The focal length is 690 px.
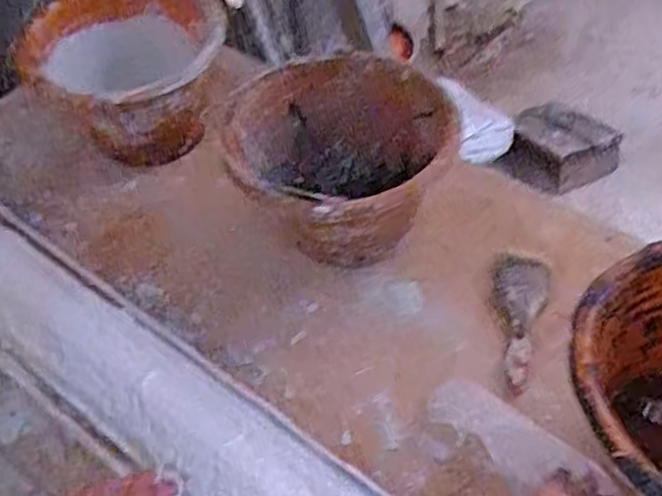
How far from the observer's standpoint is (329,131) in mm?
829

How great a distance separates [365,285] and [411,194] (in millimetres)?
146

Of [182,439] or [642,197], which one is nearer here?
[182,439]

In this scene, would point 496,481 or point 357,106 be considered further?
point 357,106

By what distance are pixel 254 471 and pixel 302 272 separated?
245 mm

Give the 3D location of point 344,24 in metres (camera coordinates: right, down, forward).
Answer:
(0.033, -0.552, 1.698)

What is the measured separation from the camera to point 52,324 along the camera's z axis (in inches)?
29.86

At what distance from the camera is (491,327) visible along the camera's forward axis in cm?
72.2

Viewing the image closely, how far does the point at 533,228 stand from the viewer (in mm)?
858

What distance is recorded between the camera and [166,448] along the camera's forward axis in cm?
64.0

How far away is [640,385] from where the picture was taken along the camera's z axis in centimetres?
67.0

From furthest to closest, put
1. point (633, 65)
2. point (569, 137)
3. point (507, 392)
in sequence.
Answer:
1. point (633, 65)
2. point (569, 137)
3. point (507, 392)

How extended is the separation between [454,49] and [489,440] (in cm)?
180.2

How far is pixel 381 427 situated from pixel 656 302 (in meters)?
0.28

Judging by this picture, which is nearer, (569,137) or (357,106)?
(357,106)

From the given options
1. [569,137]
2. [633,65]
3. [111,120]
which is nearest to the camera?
[111,120]

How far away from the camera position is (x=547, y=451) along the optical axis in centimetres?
62.4

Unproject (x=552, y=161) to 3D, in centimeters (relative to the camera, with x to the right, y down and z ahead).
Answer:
(57.7, -22.6, 177.4)

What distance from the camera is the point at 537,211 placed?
86.6cm

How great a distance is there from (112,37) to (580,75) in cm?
152.6

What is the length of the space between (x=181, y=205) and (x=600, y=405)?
0.57 metres

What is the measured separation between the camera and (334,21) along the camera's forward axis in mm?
1655

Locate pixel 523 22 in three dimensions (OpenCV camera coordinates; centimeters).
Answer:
(62.9, -73.7, 223.1)
